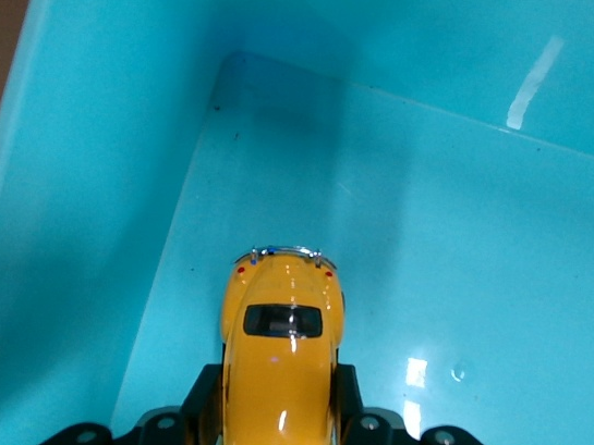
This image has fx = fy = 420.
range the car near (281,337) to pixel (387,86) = 0.12m.
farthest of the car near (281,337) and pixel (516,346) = Pixel (516,346).
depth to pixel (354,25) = 0.15m.
